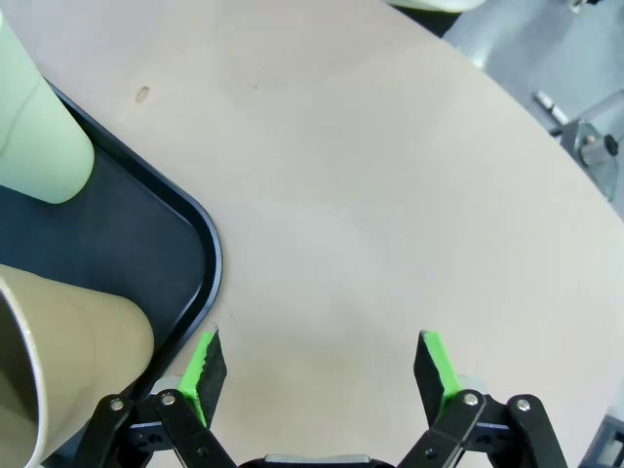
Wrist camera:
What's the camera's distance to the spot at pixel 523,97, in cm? 139.9 centimetres
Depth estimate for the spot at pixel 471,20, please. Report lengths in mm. 1445 millimetres
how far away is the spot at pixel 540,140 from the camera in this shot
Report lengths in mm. 305 millimetres
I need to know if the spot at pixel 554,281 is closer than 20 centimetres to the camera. no
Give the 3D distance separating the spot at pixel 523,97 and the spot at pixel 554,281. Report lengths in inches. 61.1 inches
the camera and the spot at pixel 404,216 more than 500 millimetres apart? no
